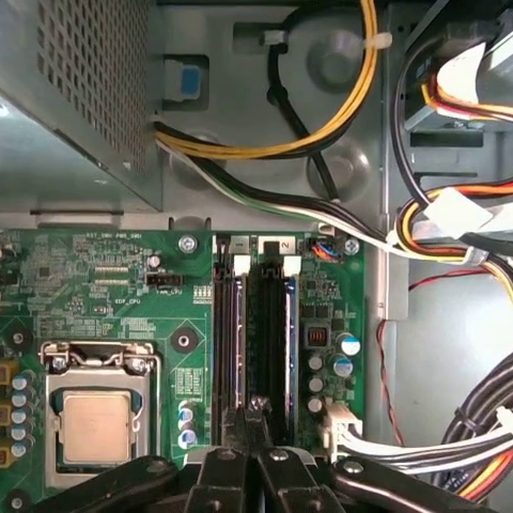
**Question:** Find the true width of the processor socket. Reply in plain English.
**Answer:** Something like 30 millimetres.

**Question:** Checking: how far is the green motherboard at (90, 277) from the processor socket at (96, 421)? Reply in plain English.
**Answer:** It comes to 63 millimetres.

